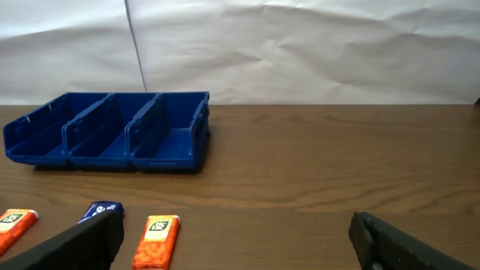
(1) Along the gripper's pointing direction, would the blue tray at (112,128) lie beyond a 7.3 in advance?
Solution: Yes
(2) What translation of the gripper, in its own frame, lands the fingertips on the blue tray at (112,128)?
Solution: Left: 24.7 cm / down: 13.3 cm / forward: 34.2 cm
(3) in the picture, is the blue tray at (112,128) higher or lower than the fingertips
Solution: Higher
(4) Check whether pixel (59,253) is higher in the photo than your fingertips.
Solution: No
